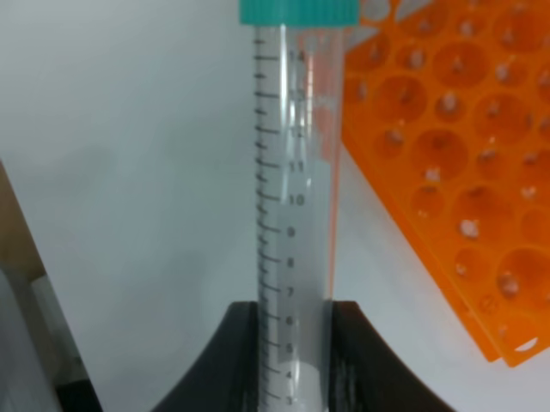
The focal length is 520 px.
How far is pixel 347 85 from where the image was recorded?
26.5 centimetres

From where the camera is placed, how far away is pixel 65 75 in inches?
12.47

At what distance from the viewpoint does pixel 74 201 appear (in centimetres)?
30.1

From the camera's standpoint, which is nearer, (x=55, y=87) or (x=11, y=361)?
(x=55, y=87)

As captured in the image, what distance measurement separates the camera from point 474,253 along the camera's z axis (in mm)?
248

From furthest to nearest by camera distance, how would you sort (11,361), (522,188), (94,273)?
1. (11,361)
2. (94,273)
3. (522,188)

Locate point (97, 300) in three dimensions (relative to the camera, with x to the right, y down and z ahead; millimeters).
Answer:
(-98, 52, 289)

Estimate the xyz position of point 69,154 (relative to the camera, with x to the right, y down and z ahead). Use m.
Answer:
(-0.121, -0.031, 0.307)

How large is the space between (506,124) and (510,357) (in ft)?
0.362

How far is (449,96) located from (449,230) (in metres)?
0.066

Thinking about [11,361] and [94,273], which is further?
[11,361]

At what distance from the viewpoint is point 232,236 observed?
0.942ft

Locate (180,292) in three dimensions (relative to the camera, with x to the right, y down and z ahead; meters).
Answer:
(-0.053, 0.047, 0.285)

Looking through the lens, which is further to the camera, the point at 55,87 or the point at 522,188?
the point at 55,87

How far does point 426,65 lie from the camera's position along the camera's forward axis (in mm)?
260

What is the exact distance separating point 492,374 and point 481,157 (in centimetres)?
11.3

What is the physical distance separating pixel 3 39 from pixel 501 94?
0.956ft

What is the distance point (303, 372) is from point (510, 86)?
0.204 m

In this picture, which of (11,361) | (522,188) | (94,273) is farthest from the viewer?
(11,361)

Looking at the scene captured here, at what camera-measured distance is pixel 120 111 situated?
307 mm

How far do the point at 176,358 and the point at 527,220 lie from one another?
0.618 feet

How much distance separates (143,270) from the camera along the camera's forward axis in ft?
0.948

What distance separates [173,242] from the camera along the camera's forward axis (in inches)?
11.41
